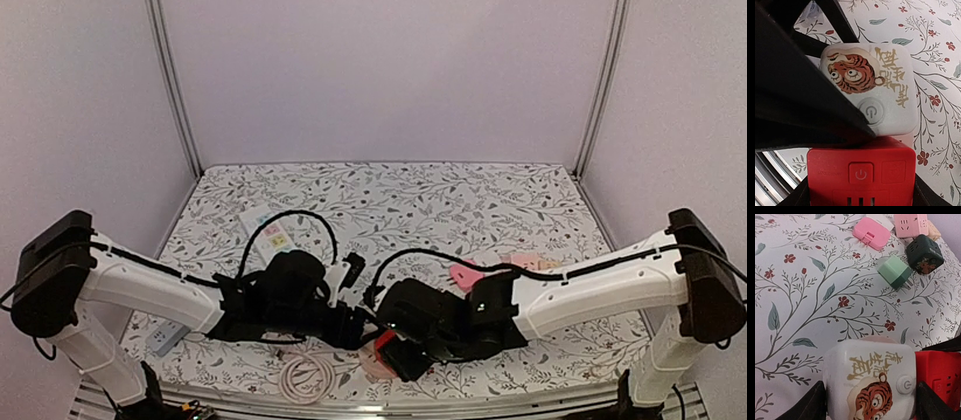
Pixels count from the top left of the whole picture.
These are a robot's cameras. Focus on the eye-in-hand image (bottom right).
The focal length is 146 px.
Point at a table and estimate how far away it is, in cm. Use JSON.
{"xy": [798, 278], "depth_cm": 16.5}
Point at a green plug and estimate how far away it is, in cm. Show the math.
Position in the image: (896, 272)
Endpoints: (886, 261), (905, 282)
Size in the image = √((905 - 886)² + (282 - 261)²) = 28 px
Real size ≈ 4.3 cm
Distance = focal length × real size / size in the image = 146 × 4.3 / 28 = 22.4 cm
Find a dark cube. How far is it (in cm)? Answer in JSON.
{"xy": [924, 253], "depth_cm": 24.2}
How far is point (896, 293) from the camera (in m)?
0.234
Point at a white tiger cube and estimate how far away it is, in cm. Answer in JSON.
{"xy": [872, 379], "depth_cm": 7.8}
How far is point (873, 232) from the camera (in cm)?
23.6
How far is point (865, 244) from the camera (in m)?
0.240
